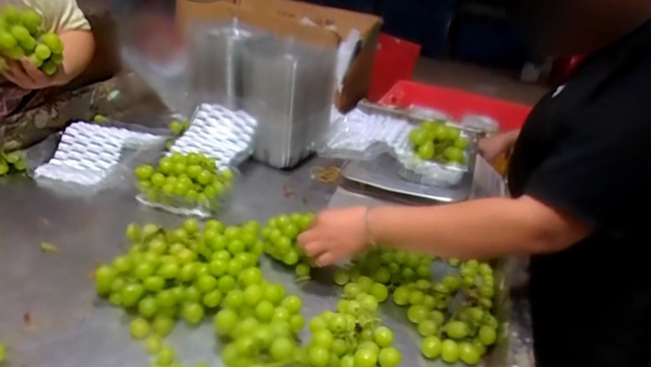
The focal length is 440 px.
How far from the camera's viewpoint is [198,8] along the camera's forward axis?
1.373 meters

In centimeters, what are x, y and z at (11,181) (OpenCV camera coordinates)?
(-62.4, -0.5, 87.3)

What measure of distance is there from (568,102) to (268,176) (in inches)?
24.80

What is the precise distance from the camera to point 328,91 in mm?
1025

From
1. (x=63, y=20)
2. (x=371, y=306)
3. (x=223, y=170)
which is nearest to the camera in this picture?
(x=371, y=306)

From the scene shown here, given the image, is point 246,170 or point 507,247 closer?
point 507,247

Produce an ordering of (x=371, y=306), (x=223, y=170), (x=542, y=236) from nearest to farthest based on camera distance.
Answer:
(x=542, y=236) < (x=371, y=306) < (x=223, y=170)

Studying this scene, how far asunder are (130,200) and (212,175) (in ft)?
0.636

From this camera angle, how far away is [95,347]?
1.939ft

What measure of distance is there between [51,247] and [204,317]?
35.5 cm

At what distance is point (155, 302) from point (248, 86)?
0.468 meters

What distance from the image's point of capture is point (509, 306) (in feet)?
2.006

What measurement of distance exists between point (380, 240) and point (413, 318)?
129 mm

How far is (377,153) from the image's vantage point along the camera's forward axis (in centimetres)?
84.5

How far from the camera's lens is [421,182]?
2.778 ft

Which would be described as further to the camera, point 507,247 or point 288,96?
point 288,96

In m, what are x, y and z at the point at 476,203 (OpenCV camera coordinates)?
(0.192, 0.026, 0.560)

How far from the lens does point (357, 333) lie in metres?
0.581

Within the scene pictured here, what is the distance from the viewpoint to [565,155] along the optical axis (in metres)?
0.502

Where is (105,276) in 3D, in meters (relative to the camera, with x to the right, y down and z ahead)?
(-0.339, 0.143, 0.677)

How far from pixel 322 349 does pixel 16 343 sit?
1.298ft

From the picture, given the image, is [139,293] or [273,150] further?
[273,150]

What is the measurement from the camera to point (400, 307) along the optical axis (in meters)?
0.690
